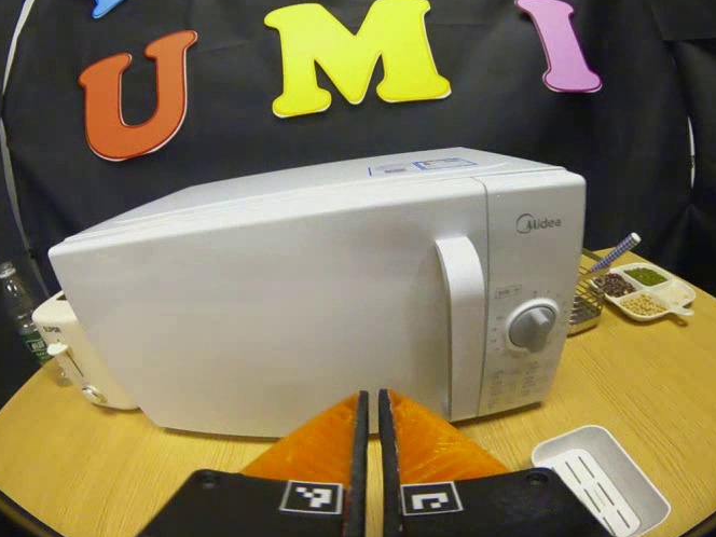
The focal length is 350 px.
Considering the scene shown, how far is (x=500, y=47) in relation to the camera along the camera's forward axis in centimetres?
54.1

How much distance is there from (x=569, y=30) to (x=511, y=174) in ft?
2.418

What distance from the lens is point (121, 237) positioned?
0.616 ft

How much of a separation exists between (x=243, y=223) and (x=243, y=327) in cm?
7.9

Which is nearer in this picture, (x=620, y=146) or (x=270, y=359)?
(x=270, y=359)

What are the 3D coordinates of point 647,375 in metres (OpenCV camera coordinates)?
(0.298, 0.138, 0.248)

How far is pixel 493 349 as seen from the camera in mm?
227

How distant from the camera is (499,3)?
49.8 centimetres

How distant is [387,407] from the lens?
0.129m

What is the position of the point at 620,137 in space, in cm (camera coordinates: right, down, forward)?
(62.8, -34.6, 58.9)

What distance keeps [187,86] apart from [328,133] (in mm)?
312

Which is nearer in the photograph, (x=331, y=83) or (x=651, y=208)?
(x=331, y=83)

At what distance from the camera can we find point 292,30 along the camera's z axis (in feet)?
1.681

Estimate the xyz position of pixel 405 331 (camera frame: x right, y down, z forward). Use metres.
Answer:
(0.030, 0.046, 0.215)

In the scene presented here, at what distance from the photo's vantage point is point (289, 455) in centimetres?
9.4

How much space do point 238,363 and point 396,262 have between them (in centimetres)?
14.1

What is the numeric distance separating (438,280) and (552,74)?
27.63 inches

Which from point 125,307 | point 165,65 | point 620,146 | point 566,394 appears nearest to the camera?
point 125,307

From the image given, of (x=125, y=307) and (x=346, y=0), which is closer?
(x=125, y=307)

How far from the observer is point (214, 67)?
0.518 metres

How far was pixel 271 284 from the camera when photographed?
0.199 m

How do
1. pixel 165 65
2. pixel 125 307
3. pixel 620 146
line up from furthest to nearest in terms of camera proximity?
pixel 620 146, pixel 165 65, pixel 125 307

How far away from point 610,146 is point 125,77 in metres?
1.105
